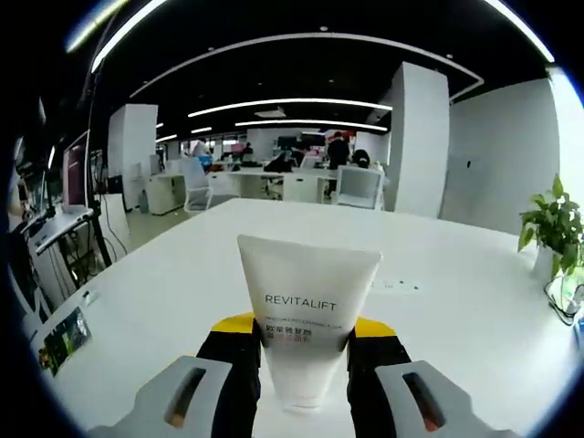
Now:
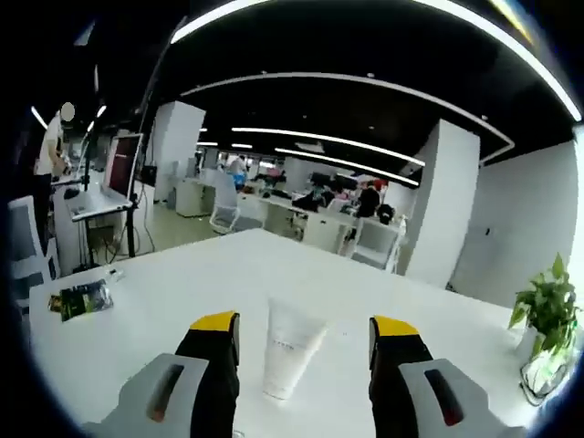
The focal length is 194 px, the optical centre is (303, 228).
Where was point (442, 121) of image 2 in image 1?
[405, 64]
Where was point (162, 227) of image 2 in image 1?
[139, 232]
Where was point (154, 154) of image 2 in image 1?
[116, 163]
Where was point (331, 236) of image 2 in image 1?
[311, 193]
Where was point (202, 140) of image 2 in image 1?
[160, 136]
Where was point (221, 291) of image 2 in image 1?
[209, 272]
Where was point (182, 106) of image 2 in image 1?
[133, 107]
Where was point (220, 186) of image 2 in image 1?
[187, 172]
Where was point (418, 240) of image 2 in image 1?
[400, 181]
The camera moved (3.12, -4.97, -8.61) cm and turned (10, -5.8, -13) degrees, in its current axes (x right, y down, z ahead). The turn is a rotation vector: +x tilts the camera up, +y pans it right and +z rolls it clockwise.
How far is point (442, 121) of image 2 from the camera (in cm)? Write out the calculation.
Match in image 1: (405, 64)
Lens distortion: too large to triangulate
Depth ≈ 192.3 cm
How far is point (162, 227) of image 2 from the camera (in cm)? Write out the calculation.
Match in image 1: (139, 232)
Lens distortion: too large to triangulate
Depth ≈ 236.4 cm
